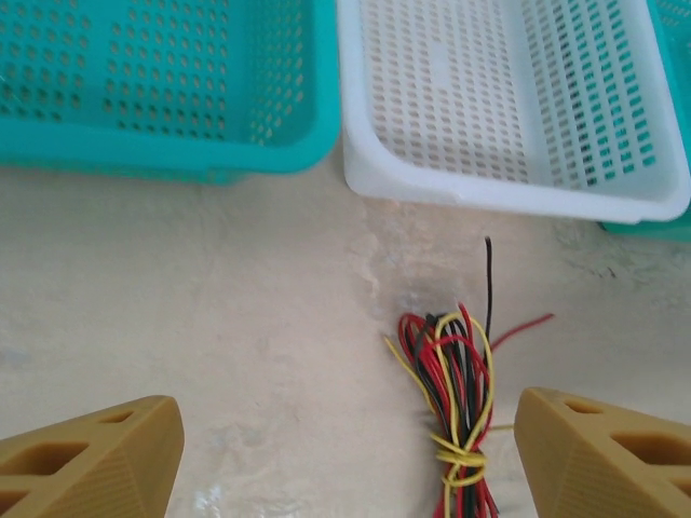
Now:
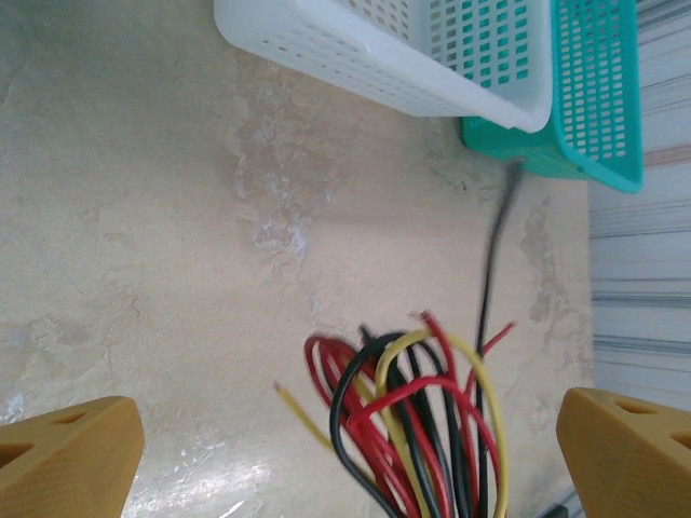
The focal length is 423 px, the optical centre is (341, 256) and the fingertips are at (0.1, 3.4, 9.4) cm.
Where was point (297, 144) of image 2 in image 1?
[422, 262]
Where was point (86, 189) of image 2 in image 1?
[261, 324]
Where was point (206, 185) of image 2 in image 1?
[347, 309]
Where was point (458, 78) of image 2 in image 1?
[560, 192]
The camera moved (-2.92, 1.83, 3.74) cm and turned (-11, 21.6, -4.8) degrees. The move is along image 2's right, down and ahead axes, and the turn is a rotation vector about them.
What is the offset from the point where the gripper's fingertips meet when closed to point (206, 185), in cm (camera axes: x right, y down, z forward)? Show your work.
In image 1: (347, 309)
Lens distortion: small
Corrected for the turn = (347, 309) rotated by (11, -21.6, 4.8) degrees = (179, 221)
Shift in y = 221 - 185 = 36 px
Pixels from centre = 221 - 256 = -35 px
Depth = (focal length * move down - pixels from centre * move ahead) / shift = (423 * 1.83 - (-35) * 3.74) / 36 = (774.09 - (-130.9)) / 36 = 904.99 / 36 = 25.1 cm
Right of the camera = (x - centre x) * depth / focal length = (206 - 341) * 25.1 / 423 = -8.0 cm
Down from the camera = (y - centre y) * depth / focal length = (185 - 256) * 25.1 / 423 = -4.2 cm
From the fingertips = (right, down, depth) - fingertips = (-8.0, -4.2, 25.1) - (0.1, 3.4, 9.4) = (-8.1, -7.6, 15.7) cm
Between the fingers? no
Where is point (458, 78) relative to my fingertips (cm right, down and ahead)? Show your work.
In image 1: (560, 192)
Lens distortion: small
Corrected for the turn = (560, 192) rotated by (11, -21.6, 4.8) degrees = (396, 128)
Shift in x = 396 - 458 = -62 px
Pixels from centre = 396 - 341 = 55 px
Depth = (focal length * move right - pixels from centre * move ahead) / shift = (423 * (-2.92) - 55 * 3.74) / (-62) = (-1235.16 - 205.7) / (-62) = -1440.86 / (-62) = 23.2 cm
Right of the camera ≈ 6.5 cm
Down from the camera ≈ -9.9 cm
From the fingertips = (right, down, depth) - fingertips = (6.5, -9.9, 23.2) - (0.1, 3.4, 9.4) = (6.4, -13.3, 13.8) cm
Between the fingers? no
